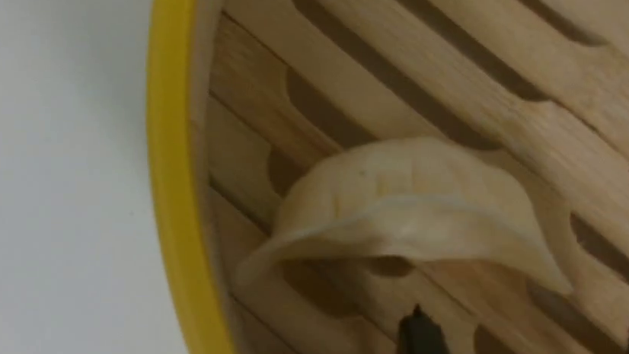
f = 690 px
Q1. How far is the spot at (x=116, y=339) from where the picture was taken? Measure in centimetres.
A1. 16.7

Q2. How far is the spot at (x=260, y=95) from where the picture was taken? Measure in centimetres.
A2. 14.2

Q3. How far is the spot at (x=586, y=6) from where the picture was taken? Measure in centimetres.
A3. 14.4

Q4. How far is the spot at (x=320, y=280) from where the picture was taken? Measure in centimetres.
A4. 14.0

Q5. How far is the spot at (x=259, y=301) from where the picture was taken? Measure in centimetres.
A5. 13.9

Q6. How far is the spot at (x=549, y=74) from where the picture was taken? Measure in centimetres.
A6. 14.4

